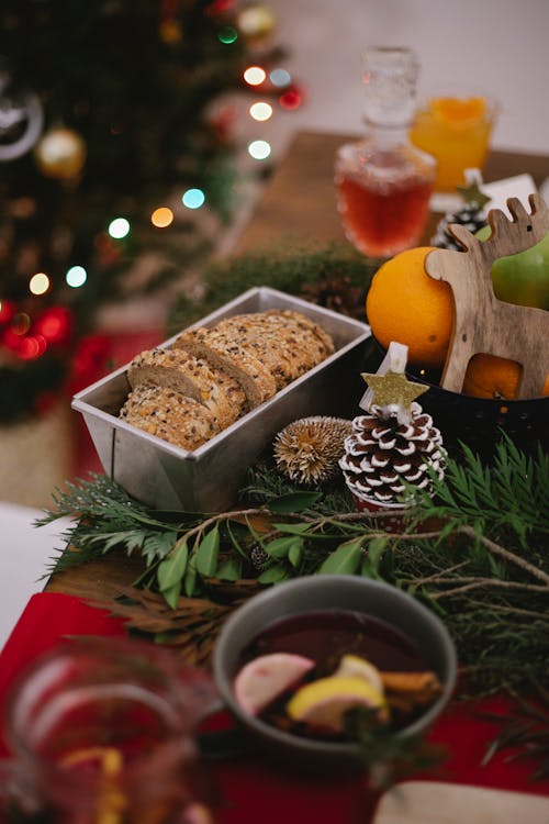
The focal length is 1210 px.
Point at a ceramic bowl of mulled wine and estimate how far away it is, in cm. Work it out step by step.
Location: (314, 636)
Edges: (215, 682), (446, 630)
Size in pixels = sqrt((446 - 215)**2 + (682 - 630)**2) = 237 px
Real size ~ 13.9 cm
Distance from the camera = focal length * real size / size in pixels = 1210 * 13.9 / 237 = 71.0 cm
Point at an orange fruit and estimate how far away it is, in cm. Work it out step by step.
Location: (411, 308)
Edges: (394, 256), (432, 367)
Size in pixels = sqrt((432 - 394)**2 + (367 - 256)**2) = 117 px
Real size ~ 8.6 cm
Distance from the camera = focal length * real size / size in pixels = 1210 * 8.6 / 117 = 88.9 cm
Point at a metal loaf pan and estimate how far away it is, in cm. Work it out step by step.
Location: (238, 441)
Edges: (109, 476), (368, 337)
Size in pixels = sqrt((368 - 109)**2 + (476 - 337)**2) = 294 px
Real size ~ 21.3 cm
Distance from the camera = focal length * real size / size in pixels = 1210 * 21.3 / 294 = 87.7 cm
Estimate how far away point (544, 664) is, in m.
0.75
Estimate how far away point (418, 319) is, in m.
0.88
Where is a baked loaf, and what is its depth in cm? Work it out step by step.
Location: (221, 374)
Edges: (122, 418), (324, 330)
Size in pixels = sqrt((324 - 122)**2 + (418 - 330)**2) = 220 px
Real size ~ 16.4 cm
Distance from the camera = focal length * real size / size in pixels = 1210 * 16.4 / 220 = 90.2 cm
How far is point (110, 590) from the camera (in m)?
0.83
